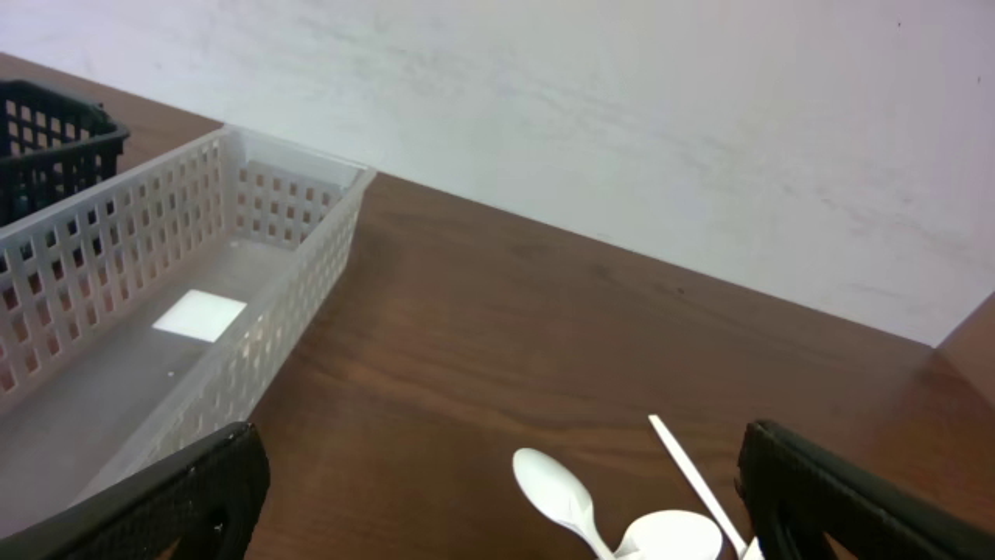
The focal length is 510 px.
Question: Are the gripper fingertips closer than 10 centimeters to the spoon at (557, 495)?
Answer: no

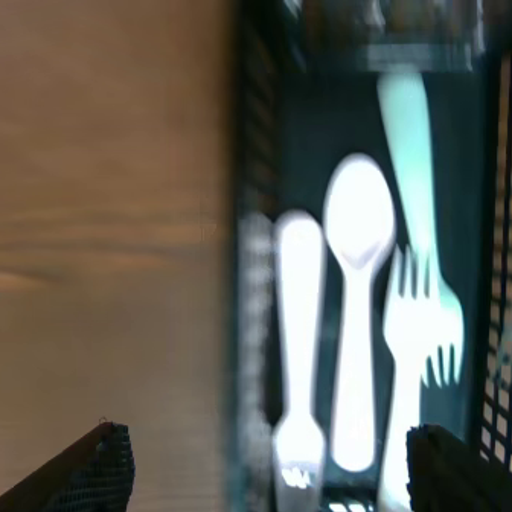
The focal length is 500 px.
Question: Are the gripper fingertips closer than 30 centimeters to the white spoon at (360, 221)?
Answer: yes

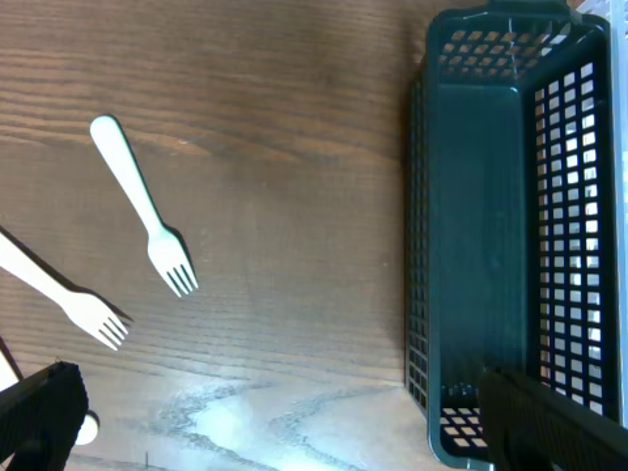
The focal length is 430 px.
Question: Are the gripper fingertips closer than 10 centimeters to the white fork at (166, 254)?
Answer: no

